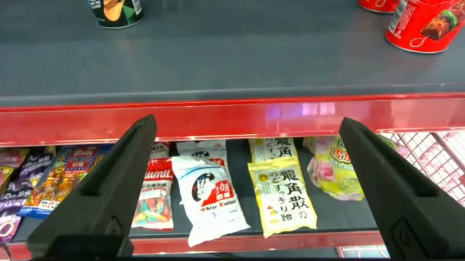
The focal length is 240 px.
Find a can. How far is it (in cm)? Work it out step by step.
Position in the image: (117, 13)
Edges: (94, 14), (142, 14)
Size in the image = 142 - 94 = 48 px
Real size ≈ 6.1 cm
Depth = focal length * real size / size in the image = 240 * 6.1 / 48 = 30.5 cm
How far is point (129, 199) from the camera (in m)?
0.09
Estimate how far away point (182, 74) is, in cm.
23.8
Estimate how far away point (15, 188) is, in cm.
60.9
